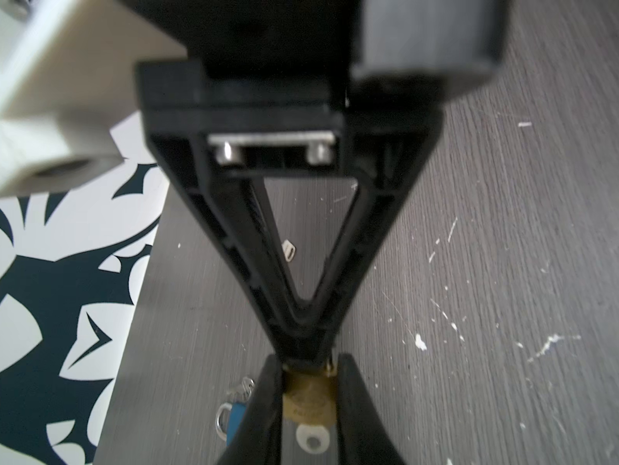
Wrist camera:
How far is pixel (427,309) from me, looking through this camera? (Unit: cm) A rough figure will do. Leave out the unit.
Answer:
21
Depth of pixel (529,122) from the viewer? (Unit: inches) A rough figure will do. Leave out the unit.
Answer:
8
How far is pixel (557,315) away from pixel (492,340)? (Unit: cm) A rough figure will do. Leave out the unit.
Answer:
4
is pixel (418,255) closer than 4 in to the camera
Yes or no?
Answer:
No
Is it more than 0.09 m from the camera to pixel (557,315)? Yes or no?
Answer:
Yes
